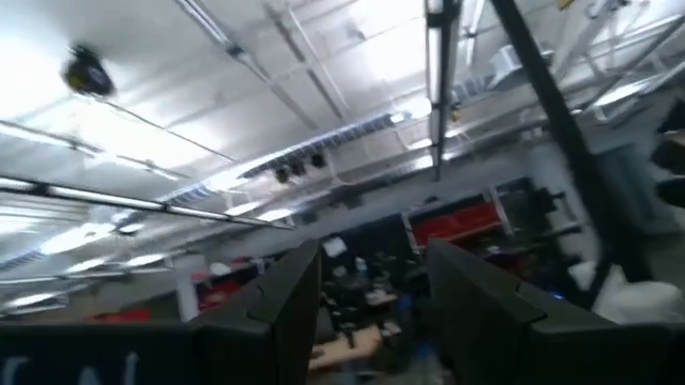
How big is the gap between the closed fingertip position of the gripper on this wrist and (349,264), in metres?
4.51

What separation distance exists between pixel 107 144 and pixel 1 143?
628mm

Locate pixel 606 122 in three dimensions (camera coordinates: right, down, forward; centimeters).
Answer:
(353.2, -99.1, 464.0)

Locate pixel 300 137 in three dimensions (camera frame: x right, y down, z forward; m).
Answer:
(-0.473, -0.610, 3.639)

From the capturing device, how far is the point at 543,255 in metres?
3.76

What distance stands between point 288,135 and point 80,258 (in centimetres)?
310.0

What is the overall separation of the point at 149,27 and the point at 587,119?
528.4 centimetres

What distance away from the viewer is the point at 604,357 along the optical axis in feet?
0.14

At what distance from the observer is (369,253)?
4.49 m

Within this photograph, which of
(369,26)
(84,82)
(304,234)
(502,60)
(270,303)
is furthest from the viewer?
(304,234)

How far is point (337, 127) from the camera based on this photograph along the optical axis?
3655mm

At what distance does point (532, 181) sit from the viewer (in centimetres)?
423.1

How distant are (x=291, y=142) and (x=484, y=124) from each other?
260.1 centimetres

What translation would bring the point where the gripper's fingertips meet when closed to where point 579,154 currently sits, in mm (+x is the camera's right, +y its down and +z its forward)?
(461, -102, 582)

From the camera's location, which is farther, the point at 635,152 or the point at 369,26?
the point at 635,152

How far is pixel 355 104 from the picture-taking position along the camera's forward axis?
333.1cm

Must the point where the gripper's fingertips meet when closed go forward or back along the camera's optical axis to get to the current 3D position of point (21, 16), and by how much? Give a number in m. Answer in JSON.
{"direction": "forward", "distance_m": 1.647}

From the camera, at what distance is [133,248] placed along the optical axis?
4420mm

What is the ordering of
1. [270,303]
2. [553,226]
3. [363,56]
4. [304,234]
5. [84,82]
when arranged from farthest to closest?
1. [304,234]
2. [553,226]
3. [363,56]
4. [84,82]
5. [270,303]

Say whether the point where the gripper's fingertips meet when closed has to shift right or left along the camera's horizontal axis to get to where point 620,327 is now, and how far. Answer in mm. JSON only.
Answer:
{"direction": "right", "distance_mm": 23}

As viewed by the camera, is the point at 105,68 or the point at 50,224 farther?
the point at 50,224

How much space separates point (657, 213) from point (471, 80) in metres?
3.03

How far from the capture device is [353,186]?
484.7cm

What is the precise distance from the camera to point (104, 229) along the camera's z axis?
3.94 meters

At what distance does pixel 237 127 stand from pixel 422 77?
177.5 centimetres

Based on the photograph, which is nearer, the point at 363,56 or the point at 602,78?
the point at 363,56

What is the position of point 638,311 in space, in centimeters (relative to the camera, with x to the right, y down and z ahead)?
(44.9, 17.8, 52.5)
